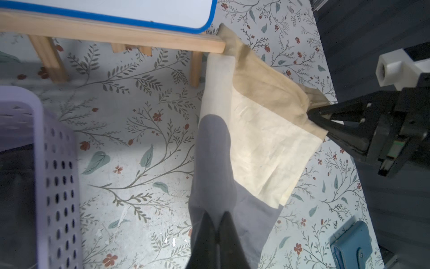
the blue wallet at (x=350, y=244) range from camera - 30.8 centimeters
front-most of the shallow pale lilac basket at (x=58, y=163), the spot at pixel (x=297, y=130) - The shallow pale lilac basket at (x=58, y=163)
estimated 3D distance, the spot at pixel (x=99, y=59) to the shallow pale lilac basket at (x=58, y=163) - 14.9 centimeters
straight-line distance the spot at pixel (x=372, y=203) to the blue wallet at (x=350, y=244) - 20.1 centimeters
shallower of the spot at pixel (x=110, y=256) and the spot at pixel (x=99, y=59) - The spot at pixel (x=110, y=256)
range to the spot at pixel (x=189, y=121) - 25.1 centimeters
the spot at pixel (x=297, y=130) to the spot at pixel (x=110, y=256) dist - 28.2 centimeters
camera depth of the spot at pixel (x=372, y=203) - 42.1 centimeters
